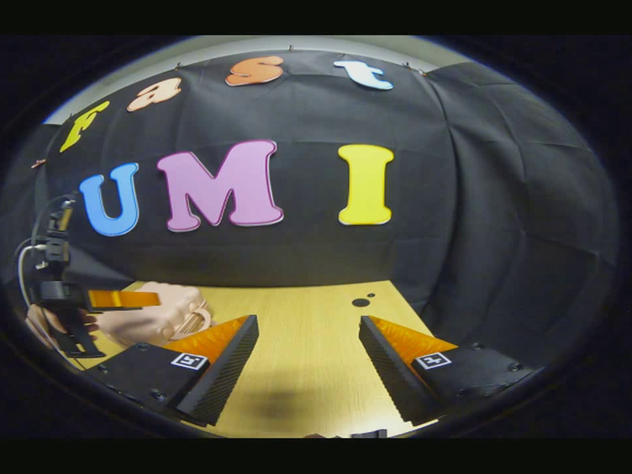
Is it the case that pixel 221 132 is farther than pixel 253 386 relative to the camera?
Yes

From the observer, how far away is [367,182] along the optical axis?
54.4 cm

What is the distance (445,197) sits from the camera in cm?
58.7

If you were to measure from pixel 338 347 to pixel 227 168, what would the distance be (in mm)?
590

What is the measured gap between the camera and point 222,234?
0.550 m

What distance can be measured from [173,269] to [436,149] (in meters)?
1.059

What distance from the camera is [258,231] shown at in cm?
56.2

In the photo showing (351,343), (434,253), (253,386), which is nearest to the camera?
(253,386)

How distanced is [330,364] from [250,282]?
1.362 ft

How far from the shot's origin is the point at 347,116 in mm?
462

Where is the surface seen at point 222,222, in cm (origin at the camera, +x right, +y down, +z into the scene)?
(-27.0, -5.3, 53.3)

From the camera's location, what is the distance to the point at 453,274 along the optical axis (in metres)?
0.642

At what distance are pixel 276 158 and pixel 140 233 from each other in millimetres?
565

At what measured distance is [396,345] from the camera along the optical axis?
0.090m

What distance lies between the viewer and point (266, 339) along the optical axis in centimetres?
42.2

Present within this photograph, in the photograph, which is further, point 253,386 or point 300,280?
point 300,280

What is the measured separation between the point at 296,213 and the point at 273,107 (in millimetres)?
373

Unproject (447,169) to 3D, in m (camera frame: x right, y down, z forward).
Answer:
(0.481, -0.290, 0.547)

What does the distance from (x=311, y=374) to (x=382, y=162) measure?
639mm

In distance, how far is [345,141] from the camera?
0.491 m

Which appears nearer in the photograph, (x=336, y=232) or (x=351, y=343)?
(x=351, y=343)

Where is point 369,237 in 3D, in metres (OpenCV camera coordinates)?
(0.170, -0.001, 0.617)

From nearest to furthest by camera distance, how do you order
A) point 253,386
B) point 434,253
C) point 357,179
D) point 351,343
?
point 253,386
point 351,343
point 357,179
point 434,253
